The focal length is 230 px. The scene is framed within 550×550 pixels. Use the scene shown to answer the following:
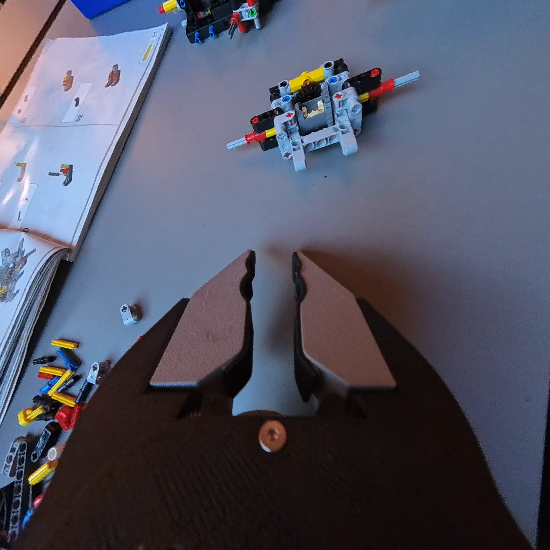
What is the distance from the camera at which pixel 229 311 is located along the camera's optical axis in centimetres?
8.8

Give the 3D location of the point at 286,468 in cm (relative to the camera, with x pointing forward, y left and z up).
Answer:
(4.5, -0.2, -3.8)

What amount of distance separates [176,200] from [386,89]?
0.171 meters

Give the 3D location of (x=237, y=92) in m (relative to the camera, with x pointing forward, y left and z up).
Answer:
(0.207, 0.034, 0.163)

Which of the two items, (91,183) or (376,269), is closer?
(376,269)

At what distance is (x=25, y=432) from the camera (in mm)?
173

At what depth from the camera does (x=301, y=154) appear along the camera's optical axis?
0.497 ft

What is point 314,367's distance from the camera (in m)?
0.068

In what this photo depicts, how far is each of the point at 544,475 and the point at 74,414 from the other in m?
0.267

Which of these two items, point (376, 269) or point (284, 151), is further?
point (284, 151)

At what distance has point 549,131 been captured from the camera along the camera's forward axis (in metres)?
0.136

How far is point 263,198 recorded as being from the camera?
0.174 meters

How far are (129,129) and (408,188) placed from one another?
0.852ft

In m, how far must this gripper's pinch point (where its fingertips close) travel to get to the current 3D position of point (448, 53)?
0.190

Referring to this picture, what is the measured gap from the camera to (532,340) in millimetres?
114

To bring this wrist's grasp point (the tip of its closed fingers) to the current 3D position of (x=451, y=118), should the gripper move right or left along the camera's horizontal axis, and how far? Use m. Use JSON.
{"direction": "right", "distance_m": 0.117}

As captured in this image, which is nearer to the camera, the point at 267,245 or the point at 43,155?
the point at 267,245

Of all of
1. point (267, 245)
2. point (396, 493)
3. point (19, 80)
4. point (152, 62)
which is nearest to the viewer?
point (396, 493)

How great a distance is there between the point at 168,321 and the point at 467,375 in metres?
0.144

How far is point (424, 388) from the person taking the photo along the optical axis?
6.3cm

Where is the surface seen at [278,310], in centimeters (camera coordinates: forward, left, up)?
(15.0, -0.3, -2.3)

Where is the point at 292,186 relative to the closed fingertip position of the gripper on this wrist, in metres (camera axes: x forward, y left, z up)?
(0.017, -0.013, 0.050)

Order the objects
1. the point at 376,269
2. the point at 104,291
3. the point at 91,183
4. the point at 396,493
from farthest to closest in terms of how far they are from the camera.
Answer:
the point at 91,183 > the point at 104,291 > the point at 376,269 > the point at 396,493

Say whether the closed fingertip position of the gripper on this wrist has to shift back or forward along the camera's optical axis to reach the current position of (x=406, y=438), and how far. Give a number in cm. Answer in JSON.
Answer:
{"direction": "back", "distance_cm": 9.9}

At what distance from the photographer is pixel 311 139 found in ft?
0.501

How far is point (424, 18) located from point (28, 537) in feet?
1.049

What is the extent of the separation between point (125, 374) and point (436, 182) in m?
0.186
